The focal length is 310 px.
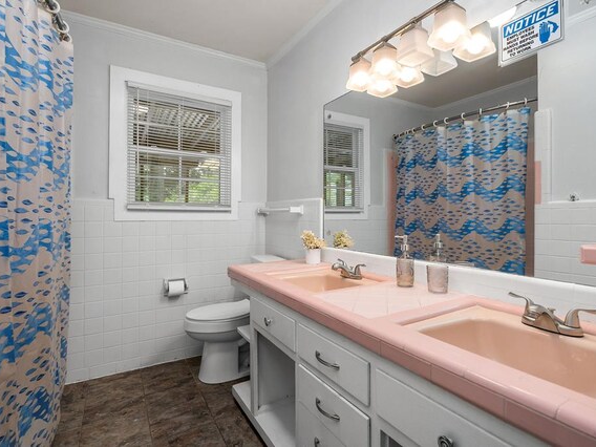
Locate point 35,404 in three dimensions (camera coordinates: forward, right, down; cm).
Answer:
(147, -119, 82)

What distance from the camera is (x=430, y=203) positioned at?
1465 mm

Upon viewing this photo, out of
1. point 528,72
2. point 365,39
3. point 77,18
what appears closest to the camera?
point 528,72

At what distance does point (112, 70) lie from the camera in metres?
2.40

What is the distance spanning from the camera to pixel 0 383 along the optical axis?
1195mm

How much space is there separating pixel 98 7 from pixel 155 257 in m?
1.81

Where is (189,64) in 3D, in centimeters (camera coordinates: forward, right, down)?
(267, -91, -133)

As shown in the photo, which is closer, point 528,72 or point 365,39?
point 528,72

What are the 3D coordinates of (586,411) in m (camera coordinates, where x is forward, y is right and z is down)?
(0.49, 0.46, 0.30)

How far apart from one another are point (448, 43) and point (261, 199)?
201 cm

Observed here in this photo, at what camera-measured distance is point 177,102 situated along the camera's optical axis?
2.64m

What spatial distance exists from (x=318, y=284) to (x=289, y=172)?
1146mm

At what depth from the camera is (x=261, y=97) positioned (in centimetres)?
299

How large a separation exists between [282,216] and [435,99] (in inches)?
61.4

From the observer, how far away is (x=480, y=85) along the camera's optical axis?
1255mm

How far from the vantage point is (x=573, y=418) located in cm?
48

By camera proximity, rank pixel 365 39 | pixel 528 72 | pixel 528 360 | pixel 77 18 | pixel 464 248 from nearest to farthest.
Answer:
pixel 528 360 → pixel 528 72 → pixel 464 248 → pixel 365 39 → pixel 77 18

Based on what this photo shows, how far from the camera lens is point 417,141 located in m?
1.54

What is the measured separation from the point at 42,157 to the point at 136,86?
119 centimetres

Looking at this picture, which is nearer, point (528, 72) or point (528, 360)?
point (528, 360)

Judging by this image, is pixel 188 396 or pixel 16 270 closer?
pixel 16 270

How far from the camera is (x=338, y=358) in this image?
1007 mm

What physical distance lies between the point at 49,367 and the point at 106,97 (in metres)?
1.85
